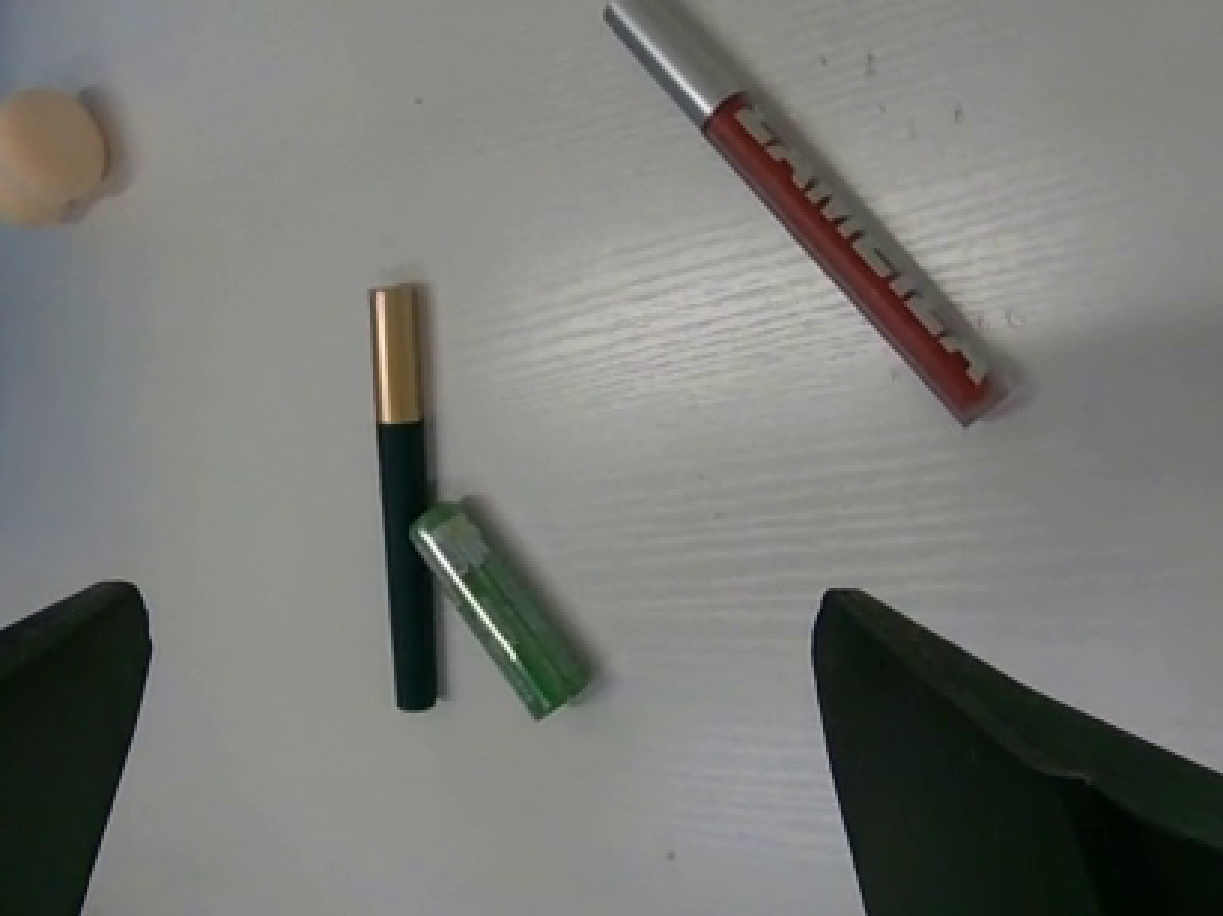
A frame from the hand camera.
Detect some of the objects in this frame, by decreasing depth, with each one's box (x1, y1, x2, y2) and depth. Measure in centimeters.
black plastic part: [376, 421, 438, 713]; 34.9 cm
black and gold tube: [370, 283, 436, 713]; 34.5 cm
green battery: [412, 501, 594, 719]; 33.0 cm

